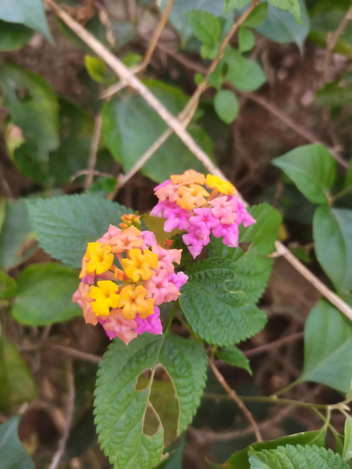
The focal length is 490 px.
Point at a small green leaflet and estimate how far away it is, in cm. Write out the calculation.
Position in the image: (72, 223)
Opposite edges: (35, 231), (131, 210)
Size in pixels = sqrt((131 - 35)^2 + (231 - 210)^2) = 98 px
Real size: about 3.5 cm
Depth = focal length * real size / size in pixels = 490 * 3.5 / 98 = 17.5 cm
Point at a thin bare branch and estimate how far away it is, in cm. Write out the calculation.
Position in the image: (236, 399)
Opposite edges: (209, 359), (262, 440)
Size in pixels = sqrt((262 - 209)^2 + (440 - 359)^2) = 97 px
Real size: about 3.6 cm
Depth = focal length * real size / size in pixels = 490 * 3.6 / 97 = 18.2 cm
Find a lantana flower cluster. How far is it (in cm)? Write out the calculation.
Position in the image: (128, 280)
Opposite edges: (114, 336), (139, 217)
Size in pixels = sqrt((139 - 114)^2 + (336 - 217)^2) = 122 px
Real size: about 3.5 cm
Depth = focal length * real size / size in pixels = 490 * 3.5 / 122 = 14.1 cm
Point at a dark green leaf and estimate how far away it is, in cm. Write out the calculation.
Position in the image: (148, 131)
Opposite edges: (105, 104), (205, 170)
Size in pixels = sqrt((205 - 105)^2 + (170 - 104)^2) = 120 px
Real size: about 5.4 cm
Depth = focal length * real size / size in pixels = 490 * 5.4 / 120 = 22.1 cm
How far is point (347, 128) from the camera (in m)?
0.27
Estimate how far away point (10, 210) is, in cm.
22.7
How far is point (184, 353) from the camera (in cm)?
16.2
